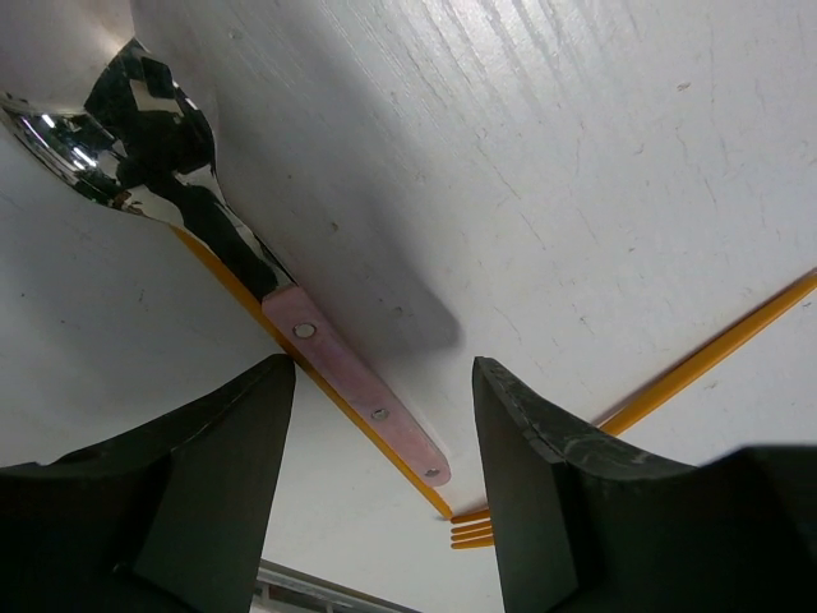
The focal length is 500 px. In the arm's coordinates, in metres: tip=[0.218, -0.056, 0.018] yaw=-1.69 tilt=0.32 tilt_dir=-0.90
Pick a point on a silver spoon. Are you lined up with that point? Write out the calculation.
Silver spoon: pixel (134, 152)
Spot straight below the gripper: (375, 348)
Error right in the picture ~ -0.050 m
Error up in the picture ~ 0.067 m
Picture right, in the arm's axes = (cos(yaw), sin(yaw)) = (cos(-1.69), sin(-1.69)) = (-0.119, -0.993)
Picture up, in the arm's axes = (-sin(yaw), cos(yaw)) = (0.993, -0.119)
Move = error right * picture right + error up * picture up = -0.050 * (-0.119, -0.993) + 0.067 * (0.993, -0.119) = (0.072, 0.042) m
Target = tip + move = (0.218, -0.056) + (0.072, 0.042) = (0.290, -0.014) m
Distance to move = sqrt(0.072**2 + 0.042**2) = 0.083 m
Lined up (within 0.02 m)? 0.083 >= 0.02, so no
